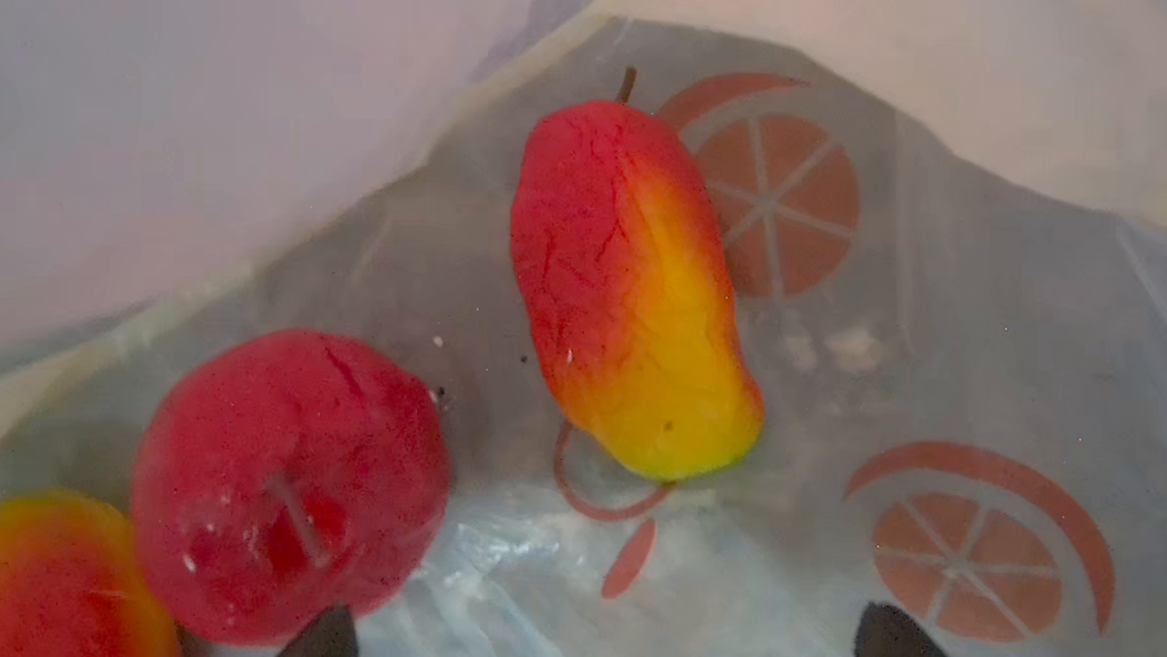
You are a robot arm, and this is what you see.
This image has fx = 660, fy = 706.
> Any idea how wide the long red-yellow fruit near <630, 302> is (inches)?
1.8
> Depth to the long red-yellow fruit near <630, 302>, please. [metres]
0.137
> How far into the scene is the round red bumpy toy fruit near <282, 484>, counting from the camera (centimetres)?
13.4
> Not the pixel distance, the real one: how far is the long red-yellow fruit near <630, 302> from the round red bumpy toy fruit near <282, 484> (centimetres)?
7.9
